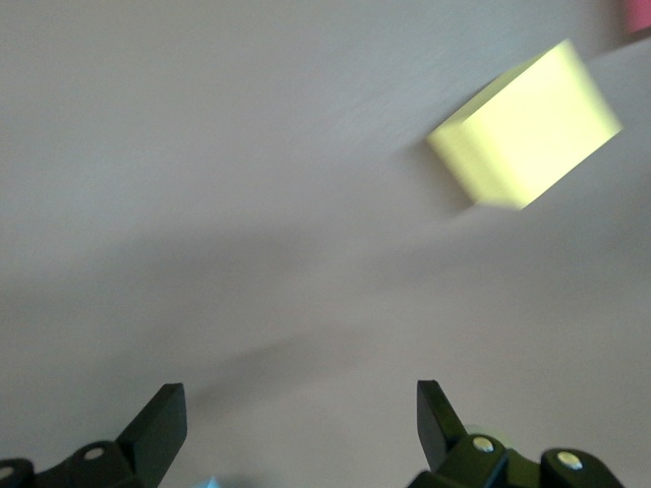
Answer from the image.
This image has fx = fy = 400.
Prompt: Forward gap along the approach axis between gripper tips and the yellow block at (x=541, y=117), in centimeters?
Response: around 6.3 cm

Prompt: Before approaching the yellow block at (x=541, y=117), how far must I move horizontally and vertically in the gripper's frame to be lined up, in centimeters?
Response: right: 12.8 cm / up: 12.3 cm

